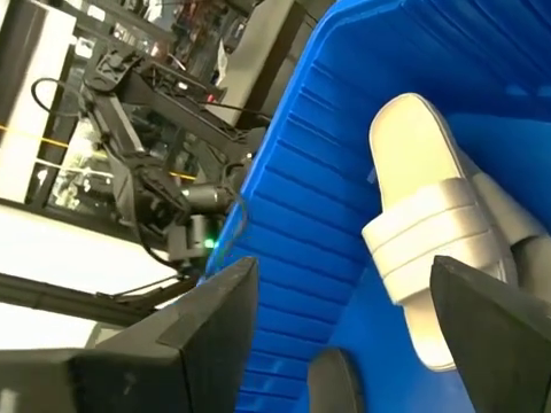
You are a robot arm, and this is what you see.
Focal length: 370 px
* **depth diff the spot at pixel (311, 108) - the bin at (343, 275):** -7.7 centimeters
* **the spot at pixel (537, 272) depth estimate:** 27.9 centimeters
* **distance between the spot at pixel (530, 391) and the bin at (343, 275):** 43.9 centimeters
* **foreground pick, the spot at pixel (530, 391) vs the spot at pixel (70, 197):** The spot at pixel (530, 391)
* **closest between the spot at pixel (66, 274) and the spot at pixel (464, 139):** The spot at pixel (464, 139)
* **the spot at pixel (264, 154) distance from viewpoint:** 42.2 centimeters
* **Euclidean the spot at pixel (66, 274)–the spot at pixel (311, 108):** 362.4 centimeters
